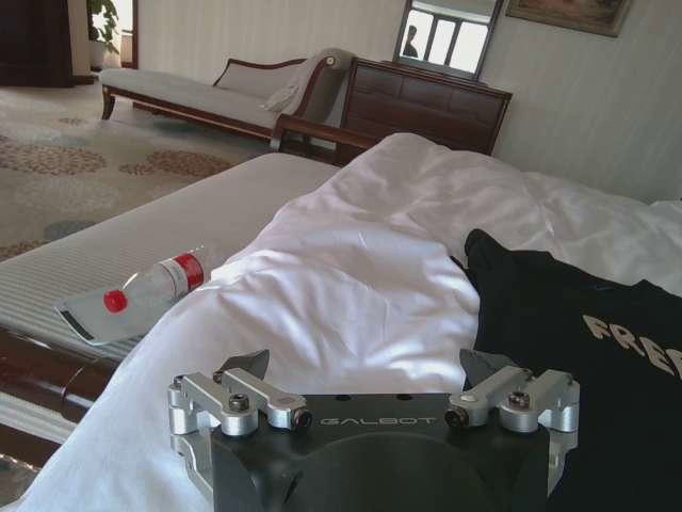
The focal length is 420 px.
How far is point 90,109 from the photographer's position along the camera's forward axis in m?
3.561

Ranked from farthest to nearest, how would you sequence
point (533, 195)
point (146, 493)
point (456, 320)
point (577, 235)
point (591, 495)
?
point (533, 195), point (577, 235), point (456, 320), point (591, 495), point (146, 493)

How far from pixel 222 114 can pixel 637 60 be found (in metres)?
3.071

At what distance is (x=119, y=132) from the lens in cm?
315.8

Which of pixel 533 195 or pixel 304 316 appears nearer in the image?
pixel 304 316

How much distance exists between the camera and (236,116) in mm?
3101

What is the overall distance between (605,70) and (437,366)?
3617 millimetres

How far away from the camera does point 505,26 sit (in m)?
3.141

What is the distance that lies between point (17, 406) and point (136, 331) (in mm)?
155

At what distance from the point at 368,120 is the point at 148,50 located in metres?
2.270

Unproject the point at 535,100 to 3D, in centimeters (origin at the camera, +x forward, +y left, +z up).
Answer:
(328.7, -150.8, 127.0)

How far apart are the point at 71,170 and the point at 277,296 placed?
252.2 centimetres

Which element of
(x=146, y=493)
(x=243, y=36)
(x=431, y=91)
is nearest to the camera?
(x=146, y=493)

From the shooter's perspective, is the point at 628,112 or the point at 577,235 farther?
the point at 628,112

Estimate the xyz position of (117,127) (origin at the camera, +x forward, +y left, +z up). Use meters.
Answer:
(3.257, 1.764, 1.053)

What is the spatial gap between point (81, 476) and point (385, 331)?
0.282 m

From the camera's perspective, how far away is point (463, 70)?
328.2cm

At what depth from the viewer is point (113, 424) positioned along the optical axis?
258 mm

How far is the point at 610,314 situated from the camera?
0.580 m

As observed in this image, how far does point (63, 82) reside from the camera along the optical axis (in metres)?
4.075

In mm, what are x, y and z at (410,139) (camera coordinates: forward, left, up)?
(1558, -249, 456)

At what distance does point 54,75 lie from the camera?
397.0 centimetres

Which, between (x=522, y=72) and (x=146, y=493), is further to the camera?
(x=522, y=72)
